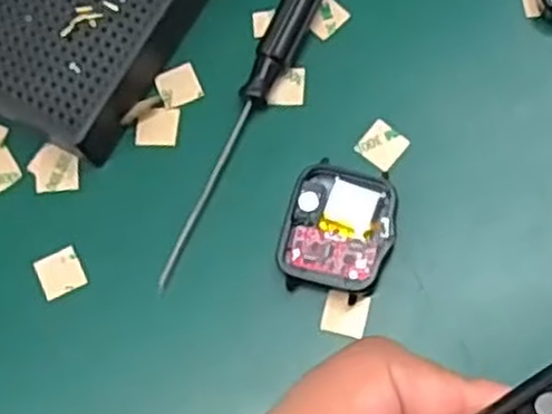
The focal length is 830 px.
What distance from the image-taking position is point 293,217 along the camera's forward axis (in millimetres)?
298

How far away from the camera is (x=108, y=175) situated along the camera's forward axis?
322 mm

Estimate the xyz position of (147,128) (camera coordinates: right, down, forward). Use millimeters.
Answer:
(-48, -30, 324)

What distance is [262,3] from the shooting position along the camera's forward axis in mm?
334

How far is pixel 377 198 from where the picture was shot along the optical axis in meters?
0.296

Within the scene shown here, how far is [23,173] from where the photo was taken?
0.328 m

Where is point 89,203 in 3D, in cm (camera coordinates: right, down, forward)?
(-6.8, -0.1, 32.1)

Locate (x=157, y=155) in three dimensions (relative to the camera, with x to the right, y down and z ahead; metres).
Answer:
(-0.044, -0.019, 0.322)

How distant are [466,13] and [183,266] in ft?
0.478

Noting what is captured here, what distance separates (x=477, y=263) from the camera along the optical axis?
0.964 feet

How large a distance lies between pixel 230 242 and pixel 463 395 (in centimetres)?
13.3

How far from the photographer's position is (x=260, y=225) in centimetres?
30.5

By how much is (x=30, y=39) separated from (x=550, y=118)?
199 millimetres

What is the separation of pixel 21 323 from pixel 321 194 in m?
0.118

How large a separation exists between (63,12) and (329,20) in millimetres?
101

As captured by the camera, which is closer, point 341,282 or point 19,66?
point 341,282

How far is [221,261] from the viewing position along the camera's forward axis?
0.306 meters

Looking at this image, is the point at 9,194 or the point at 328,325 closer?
the point at 328,325

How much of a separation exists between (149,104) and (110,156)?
0.081 ft

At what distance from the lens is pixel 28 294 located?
1.032 feet
